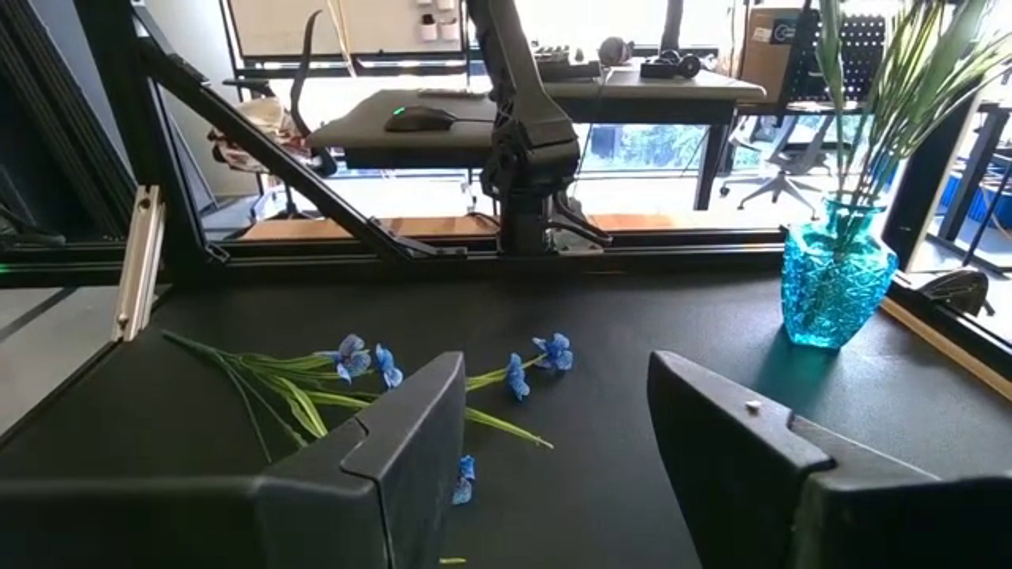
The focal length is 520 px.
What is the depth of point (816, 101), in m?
2.11
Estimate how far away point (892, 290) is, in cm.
52.4
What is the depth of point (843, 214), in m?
0.41
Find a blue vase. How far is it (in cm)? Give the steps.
Position in the image: (838, 260)
Opposite edges: (829, 346), (847, 204)
Size in pixels = √((847 − 829)² + (346 − 204)²) = 143 px
Real size ≈ 12.1 cm
Depth = focal length × real size / size in pixels = 520 × 12.1 / 143 = 44.0 cm
